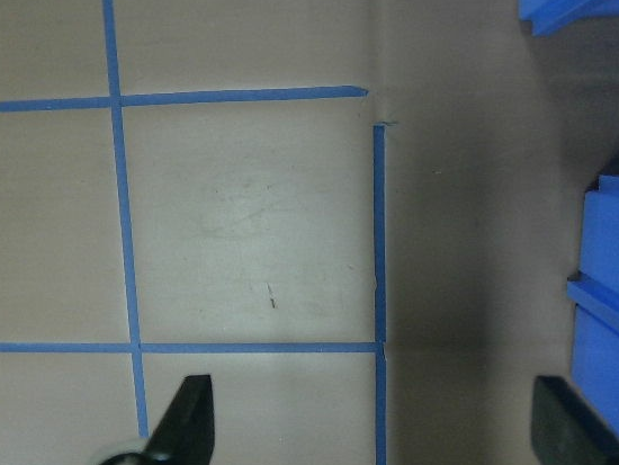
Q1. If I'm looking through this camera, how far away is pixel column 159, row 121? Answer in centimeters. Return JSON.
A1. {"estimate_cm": 48.4}

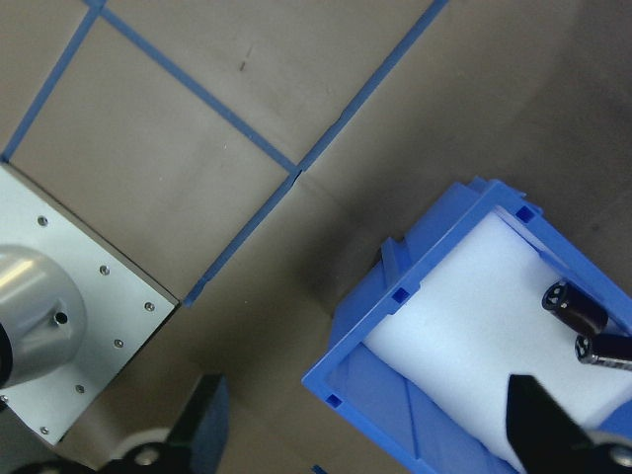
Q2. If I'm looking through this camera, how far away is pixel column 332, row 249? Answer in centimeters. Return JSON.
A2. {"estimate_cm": 45.9}

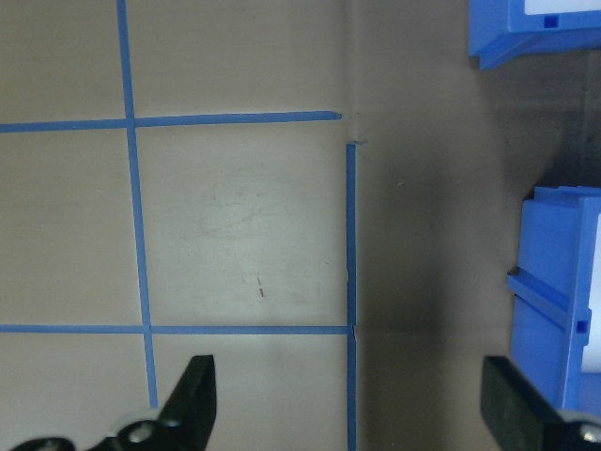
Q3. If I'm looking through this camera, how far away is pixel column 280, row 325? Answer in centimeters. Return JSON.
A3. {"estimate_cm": 50.3}

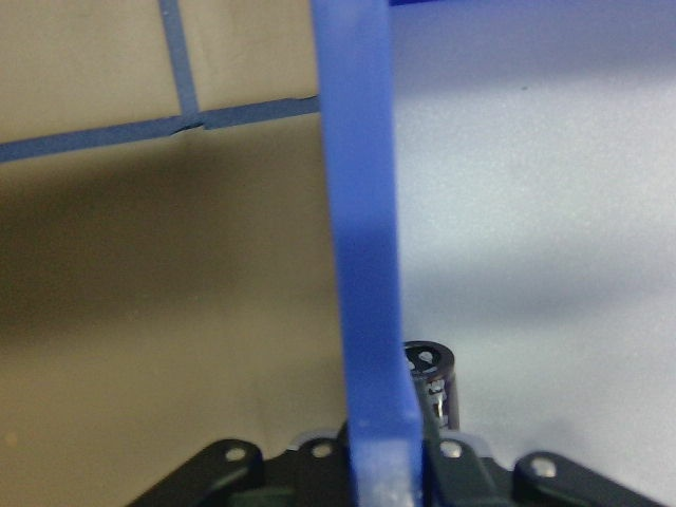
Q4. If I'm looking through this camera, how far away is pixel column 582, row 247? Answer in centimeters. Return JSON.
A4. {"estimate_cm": 23.8}

